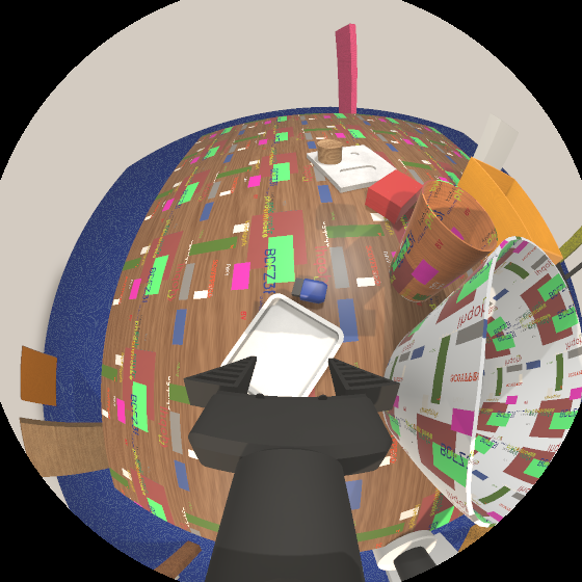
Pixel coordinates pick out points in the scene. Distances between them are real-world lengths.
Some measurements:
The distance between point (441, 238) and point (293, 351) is 17 cm.
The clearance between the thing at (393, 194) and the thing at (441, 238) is 5 cm.
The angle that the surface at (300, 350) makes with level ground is 0°.
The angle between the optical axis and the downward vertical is 25°.
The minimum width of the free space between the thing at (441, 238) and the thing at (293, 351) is 9 cm.
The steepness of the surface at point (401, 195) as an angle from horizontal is 0°.
